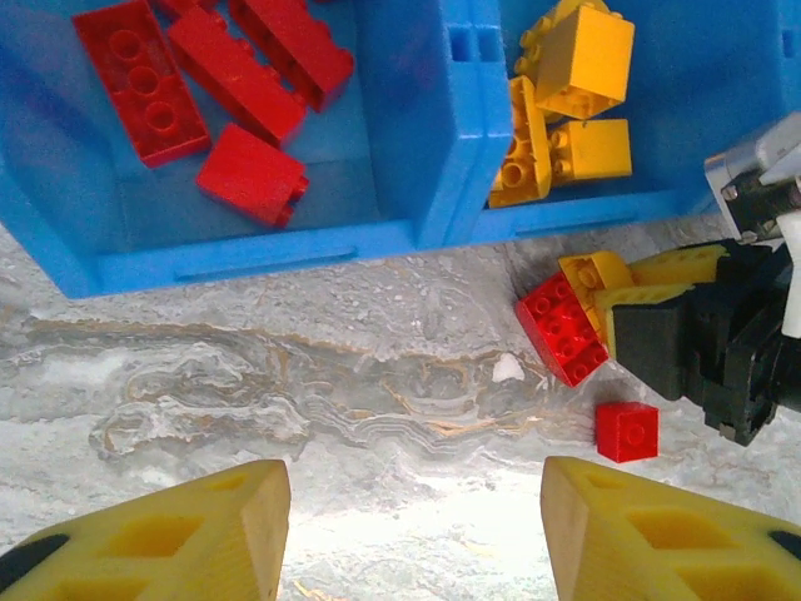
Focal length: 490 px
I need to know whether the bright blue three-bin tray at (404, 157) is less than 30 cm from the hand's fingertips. Yep
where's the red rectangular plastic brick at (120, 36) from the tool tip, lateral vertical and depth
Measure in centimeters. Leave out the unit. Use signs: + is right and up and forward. -12.8, 8.4, 17.0
